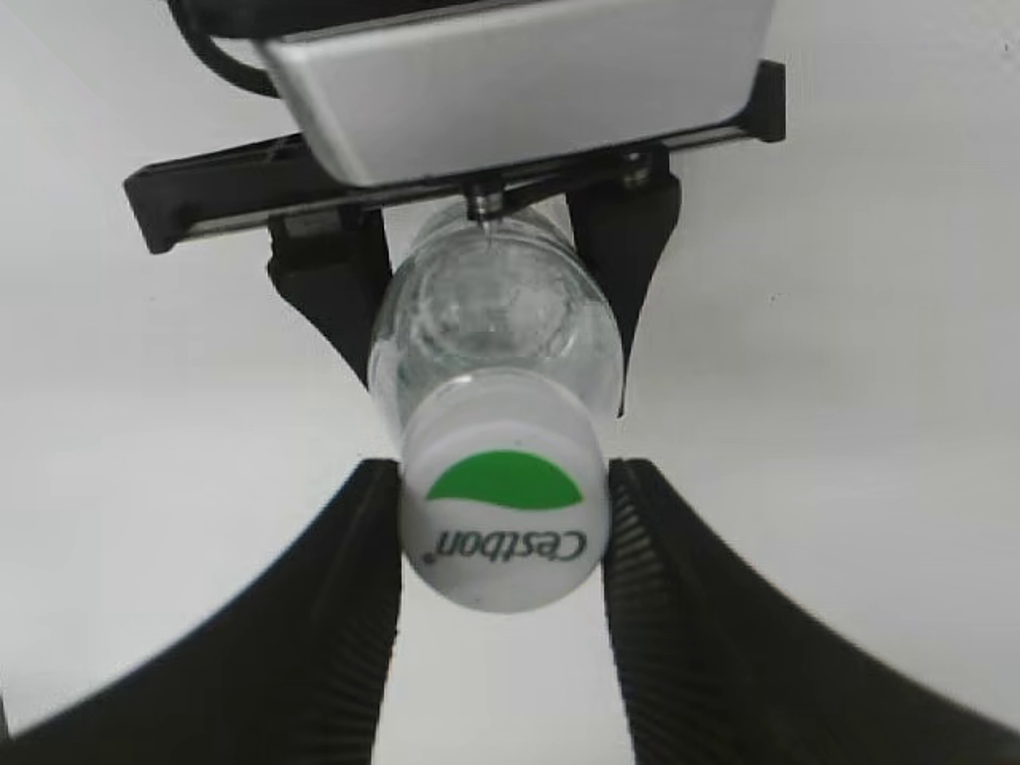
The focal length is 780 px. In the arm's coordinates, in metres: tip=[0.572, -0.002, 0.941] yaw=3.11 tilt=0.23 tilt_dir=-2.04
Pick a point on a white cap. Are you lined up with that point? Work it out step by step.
White cap: pixel (502, 520)
Spot straight below the gripper: (506, 517)
Error right in the picture ≈ -0.002 m
Error up in the picture ≈ 0.005 m
Picture right, in the arm's axes = (cos(yaw), sin(yaw)) = (cos(3.11), sin(3.11)) = (-1.000, 0.032)
Picture up, in the arm's axes = (-sin(yaw), cos(yaw)) = (-0.032, -1.000)
Move = error right × picture right + error up × picture up = -0.002 × (-1.000, 0.032) + 0.005 × (-0.032, -1.000) = (0.002, -0.005) m
Goal = tip + move = (0.572, -0.002) + (0.002, -0.005) = (0.574, -0.007) m
Length of the move = √(0.002² + (-0.005)²) = 0.005 m
Lined up (within 0.02 m)? 0.005 < 0.02, so yes
